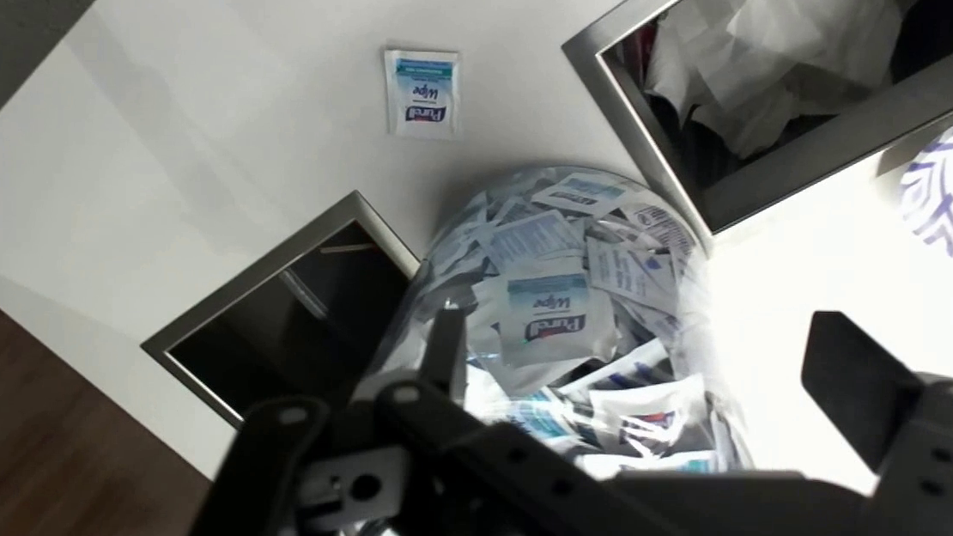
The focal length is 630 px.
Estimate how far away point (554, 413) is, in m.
0.29
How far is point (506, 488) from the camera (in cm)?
8.4
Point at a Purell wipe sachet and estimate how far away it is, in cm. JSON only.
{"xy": [421, 72], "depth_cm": 41.5}
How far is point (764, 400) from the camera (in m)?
0.52
